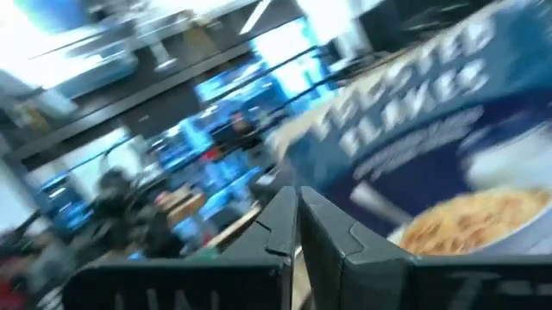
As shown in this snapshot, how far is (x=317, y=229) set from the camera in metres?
0.08

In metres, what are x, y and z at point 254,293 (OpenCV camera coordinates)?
(-0.003, 0.018, 0.036)

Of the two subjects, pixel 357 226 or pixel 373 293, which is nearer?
pixel 373 293

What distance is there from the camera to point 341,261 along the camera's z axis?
61 mm

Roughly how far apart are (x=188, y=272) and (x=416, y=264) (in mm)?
29

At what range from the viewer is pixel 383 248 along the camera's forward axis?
0.06m

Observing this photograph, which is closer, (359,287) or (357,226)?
(359,287)

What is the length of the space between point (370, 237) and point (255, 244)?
0.03m

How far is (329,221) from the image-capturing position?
3.00 inches

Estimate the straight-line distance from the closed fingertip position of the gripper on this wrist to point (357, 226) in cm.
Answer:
3.8

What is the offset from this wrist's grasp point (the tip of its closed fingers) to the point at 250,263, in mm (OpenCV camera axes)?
(-14, -5, -73)

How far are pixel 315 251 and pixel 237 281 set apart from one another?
0.162 feet

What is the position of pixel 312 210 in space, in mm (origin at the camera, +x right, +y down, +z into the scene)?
(11, 17, 84)

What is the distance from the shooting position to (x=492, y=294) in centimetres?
3.8

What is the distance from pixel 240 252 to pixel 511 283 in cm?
4.6

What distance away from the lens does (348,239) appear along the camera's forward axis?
2.62 inches

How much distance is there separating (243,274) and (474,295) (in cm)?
3.1

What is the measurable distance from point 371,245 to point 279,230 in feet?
0.07

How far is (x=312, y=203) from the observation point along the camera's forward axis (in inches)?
3.50

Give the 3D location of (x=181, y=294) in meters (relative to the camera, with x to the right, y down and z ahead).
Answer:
(-0.012, 0.018, 0.036)

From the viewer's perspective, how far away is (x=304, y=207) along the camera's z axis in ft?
0.30

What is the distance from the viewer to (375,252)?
0.199 ft
